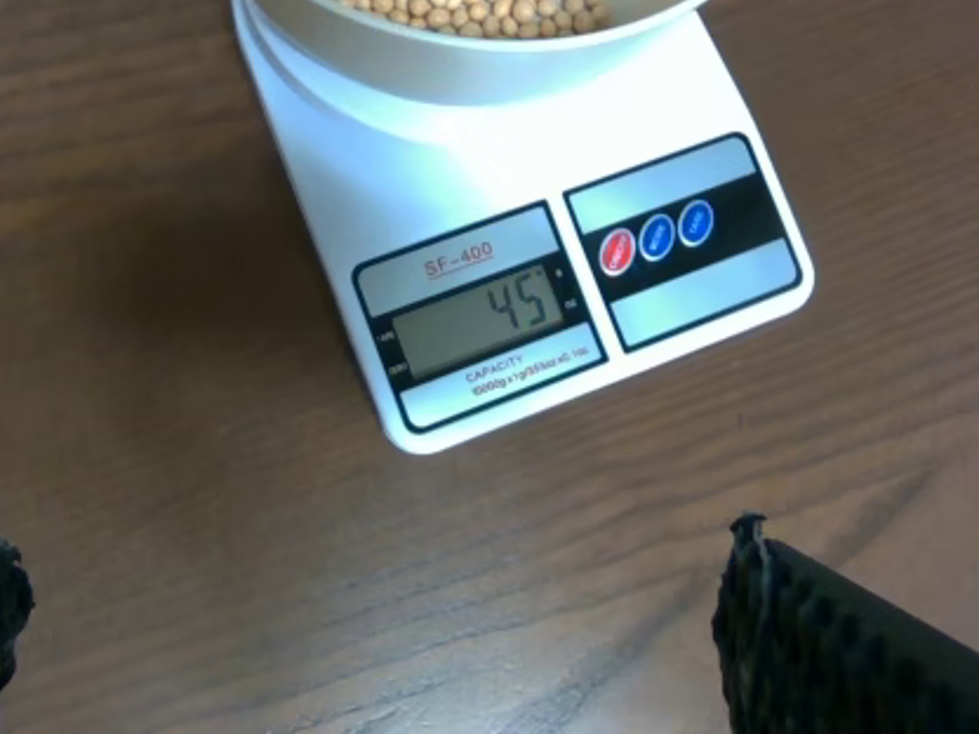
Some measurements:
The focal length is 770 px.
- If the end effector travels 10 centimetres straight along where it's pointed, does it stop short of the display @ (469, 323)?
- yep
- fingertips to the white scale @ (556, 236) under 9 centimetres?
- nope
- You're trying to reach the display @ (469, 323). Move left or right?
- right
